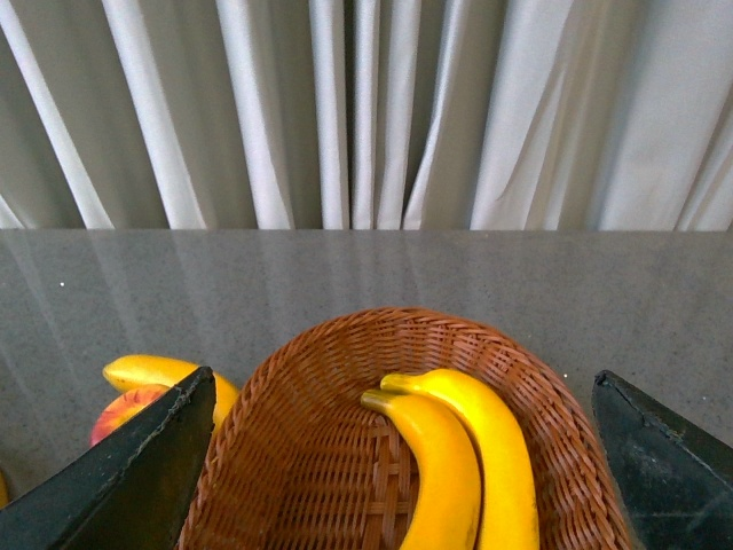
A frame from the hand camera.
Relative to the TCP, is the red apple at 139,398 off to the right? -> No
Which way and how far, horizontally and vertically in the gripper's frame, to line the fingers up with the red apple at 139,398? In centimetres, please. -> 18.2 left, then 18.1 down
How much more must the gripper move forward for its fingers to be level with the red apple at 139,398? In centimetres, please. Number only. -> 17.8
